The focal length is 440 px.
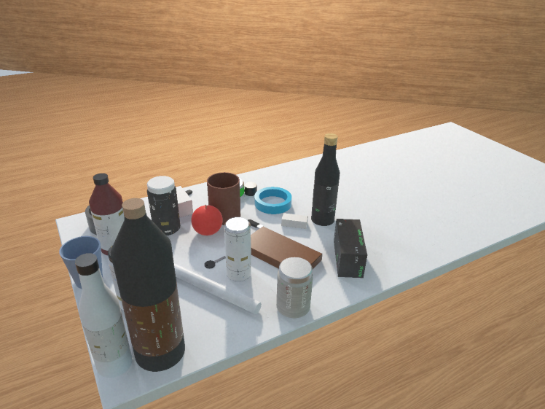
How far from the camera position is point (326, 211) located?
1.08 m

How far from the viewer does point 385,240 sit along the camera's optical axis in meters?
1.06

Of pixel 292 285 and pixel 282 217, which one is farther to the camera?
pixel 282 217

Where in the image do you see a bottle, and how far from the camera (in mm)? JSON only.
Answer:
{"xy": [102, 320], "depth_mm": 660}

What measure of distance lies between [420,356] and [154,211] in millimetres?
1203

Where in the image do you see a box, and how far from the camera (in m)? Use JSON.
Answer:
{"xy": [294, 221], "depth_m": 1.090}

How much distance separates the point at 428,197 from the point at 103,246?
2.816ft

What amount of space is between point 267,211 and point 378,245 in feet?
0.96

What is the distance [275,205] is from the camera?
3.735ft

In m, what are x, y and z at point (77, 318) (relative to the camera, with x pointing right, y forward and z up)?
(-0.801, 1.795, -0.470)

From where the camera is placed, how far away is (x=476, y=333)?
1779 millimetres

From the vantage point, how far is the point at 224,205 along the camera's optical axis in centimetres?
107.2

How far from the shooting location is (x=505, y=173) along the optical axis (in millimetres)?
1359

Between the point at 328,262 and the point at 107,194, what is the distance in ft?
1.65

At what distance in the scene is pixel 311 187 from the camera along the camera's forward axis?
127.0cm

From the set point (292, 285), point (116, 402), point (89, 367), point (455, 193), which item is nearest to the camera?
point (116, 402)

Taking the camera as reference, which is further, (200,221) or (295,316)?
(200,221)

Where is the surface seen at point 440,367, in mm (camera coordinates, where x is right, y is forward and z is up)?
(623, 1637, -606)

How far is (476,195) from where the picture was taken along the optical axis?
1247 mm
